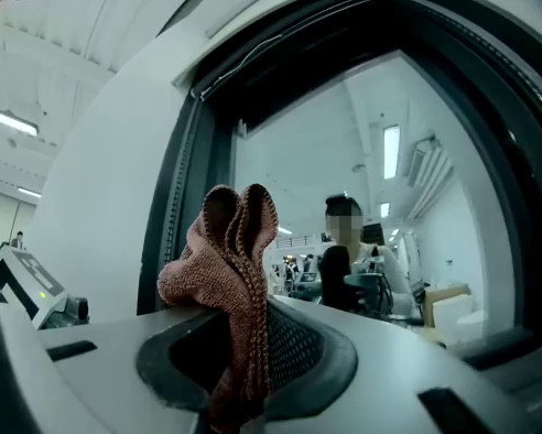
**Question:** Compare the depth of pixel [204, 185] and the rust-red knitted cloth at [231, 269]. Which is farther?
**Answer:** Pixel [204, 185].

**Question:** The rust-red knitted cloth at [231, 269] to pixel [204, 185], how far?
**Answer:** 40.8cm.

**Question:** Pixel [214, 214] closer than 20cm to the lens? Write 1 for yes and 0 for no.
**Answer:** 1

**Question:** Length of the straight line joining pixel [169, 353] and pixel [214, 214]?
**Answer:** 7.6cm.

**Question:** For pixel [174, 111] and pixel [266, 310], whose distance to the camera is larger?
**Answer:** Pixel [174, 111].

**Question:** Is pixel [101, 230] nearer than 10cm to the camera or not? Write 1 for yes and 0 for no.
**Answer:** 0

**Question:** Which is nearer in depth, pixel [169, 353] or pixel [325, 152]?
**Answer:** Pixel [169, 353].

